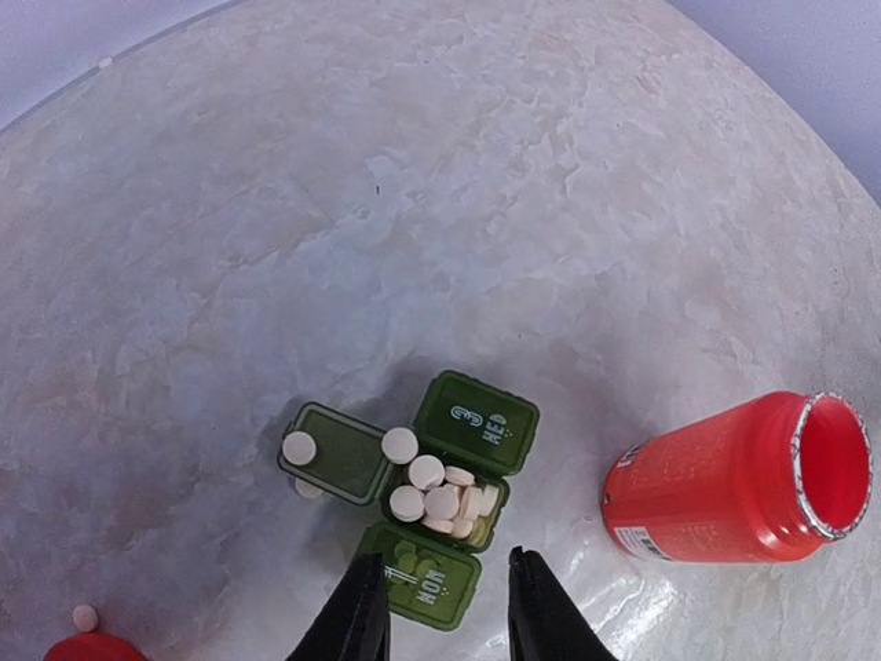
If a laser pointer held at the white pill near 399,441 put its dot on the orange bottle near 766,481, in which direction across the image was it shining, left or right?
right

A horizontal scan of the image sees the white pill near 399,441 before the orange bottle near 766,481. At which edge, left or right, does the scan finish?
right

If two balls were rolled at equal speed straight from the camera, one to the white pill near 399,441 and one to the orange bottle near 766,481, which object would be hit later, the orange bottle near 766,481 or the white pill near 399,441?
the white pill

